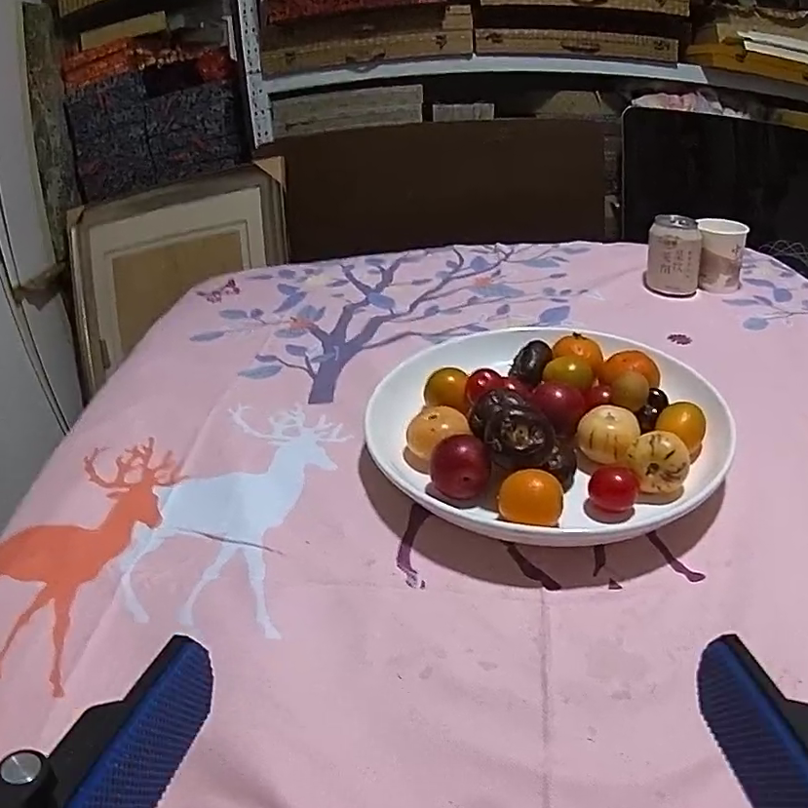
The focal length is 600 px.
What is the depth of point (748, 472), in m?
0.40
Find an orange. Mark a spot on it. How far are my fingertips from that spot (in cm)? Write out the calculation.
Where the fingertips would meet: pixel (452, 633), depth ≈ 13.1 cm
Orange: pixel (529, 496), depth ≈ 34.0 cm
Ahead = object depth − fingertip depth = 34.0 − 13.1 = 20.9 cm
Right of the fingertips ≈ 4.4 cm
Down from the fingertips ≈ -2.4 cm
Total distance = √(ahead² + right² + down²) = √(20.9² + 4.4² + (-2.4)²) = 21.5 cm
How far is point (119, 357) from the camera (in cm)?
151.1
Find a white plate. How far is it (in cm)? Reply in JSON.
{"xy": [400, 395], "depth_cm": 45.3}
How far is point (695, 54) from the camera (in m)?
1.21
